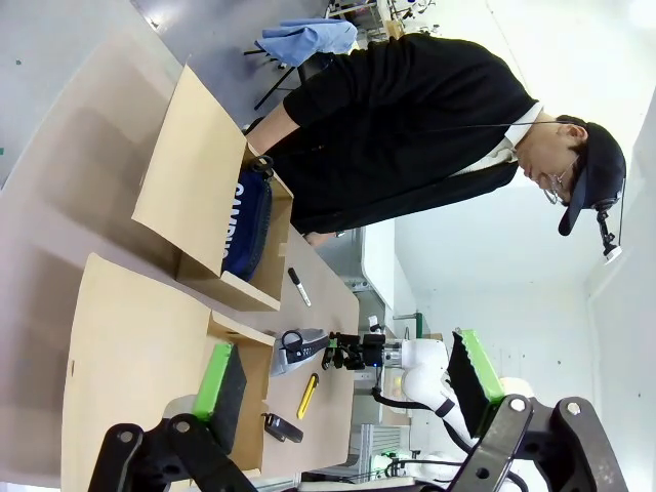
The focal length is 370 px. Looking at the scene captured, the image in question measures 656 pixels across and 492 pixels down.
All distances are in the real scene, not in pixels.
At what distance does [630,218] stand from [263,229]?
3.400 meters

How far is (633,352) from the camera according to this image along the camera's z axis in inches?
89.97

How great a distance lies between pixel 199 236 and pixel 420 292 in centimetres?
372.7

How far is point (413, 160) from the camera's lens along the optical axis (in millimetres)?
785

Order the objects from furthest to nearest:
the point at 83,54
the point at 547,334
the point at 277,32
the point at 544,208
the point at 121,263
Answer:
the point at 547,334
the point at 544,208
the point at 277,32
the point at 83,54
the point at 121,263

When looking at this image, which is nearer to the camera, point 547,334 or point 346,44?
point 346,44

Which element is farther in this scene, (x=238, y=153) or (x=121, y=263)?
(x=238, y=153)

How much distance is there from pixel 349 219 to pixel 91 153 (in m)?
0.652

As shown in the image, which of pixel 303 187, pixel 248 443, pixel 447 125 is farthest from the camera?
pixel 303 187

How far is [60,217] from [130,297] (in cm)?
13.7

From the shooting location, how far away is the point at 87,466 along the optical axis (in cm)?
25.2

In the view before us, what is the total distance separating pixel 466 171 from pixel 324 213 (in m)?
0.366

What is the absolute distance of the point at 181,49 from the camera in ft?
5.895

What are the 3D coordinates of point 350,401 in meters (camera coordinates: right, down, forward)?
(0.076, 0.509, 1.194)

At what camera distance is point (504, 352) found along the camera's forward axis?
128.82 inches

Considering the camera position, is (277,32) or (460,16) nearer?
(277,32)

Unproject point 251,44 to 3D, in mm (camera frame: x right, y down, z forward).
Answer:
(-574, -1562, 2473)

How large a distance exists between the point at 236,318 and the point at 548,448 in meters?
0.632

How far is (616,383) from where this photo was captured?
7.957ft

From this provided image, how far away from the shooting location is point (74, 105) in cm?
36.6

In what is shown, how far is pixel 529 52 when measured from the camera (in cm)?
265.9

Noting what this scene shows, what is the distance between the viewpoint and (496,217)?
2.952 metres

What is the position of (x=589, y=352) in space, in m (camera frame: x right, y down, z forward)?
(2.546, 0.976, 2.889)
